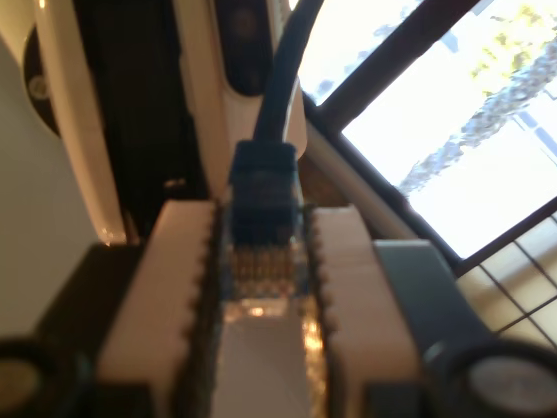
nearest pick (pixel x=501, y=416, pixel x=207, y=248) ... pixel x=501, y=416
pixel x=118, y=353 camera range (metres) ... 0.08
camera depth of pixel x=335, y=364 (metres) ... 0.08
